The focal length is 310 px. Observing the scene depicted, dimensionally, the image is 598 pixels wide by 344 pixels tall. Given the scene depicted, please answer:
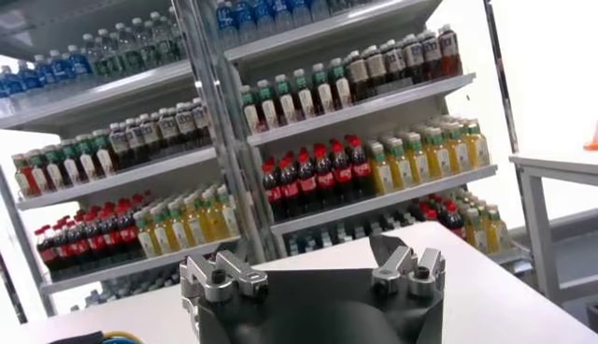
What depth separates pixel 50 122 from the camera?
140.7 cm

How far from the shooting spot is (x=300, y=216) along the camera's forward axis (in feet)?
3.964

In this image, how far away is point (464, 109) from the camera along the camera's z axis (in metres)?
1.489

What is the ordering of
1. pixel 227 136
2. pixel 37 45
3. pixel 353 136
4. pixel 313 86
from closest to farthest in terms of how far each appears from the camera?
pixel 227 136, pixel 313 86, pixel 353 136, pixel 37 45

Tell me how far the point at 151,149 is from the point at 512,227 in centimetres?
179.5

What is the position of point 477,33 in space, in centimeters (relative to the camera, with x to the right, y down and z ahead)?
(82.9, -67.1, 145.1)

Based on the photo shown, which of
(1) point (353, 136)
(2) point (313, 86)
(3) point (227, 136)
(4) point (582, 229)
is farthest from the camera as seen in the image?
(4) point (582, 229)

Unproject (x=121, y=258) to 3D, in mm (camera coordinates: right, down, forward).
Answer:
(-739, 340, 1260)

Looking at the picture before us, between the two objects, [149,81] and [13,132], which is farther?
[13,132]

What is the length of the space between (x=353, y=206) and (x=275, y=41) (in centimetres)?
68.7

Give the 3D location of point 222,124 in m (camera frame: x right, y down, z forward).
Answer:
(-0.276, -0.175, 1.072)

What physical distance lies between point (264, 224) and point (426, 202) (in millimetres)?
687

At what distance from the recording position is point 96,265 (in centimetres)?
126.6

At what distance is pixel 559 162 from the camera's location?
824mm

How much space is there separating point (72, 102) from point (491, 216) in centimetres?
170.1

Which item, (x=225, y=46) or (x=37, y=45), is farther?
(x=37, y=45)

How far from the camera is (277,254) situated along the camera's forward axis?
47.63 inches

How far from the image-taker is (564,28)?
58.65 inches

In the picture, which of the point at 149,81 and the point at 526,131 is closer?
the point at 149,81

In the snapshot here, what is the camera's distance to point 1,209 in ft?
6.325

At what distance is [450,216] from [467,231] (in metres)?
0.089

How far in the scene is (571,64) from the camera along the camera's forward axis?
1.515m

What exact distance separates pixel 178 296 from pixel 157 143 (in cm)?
78.9
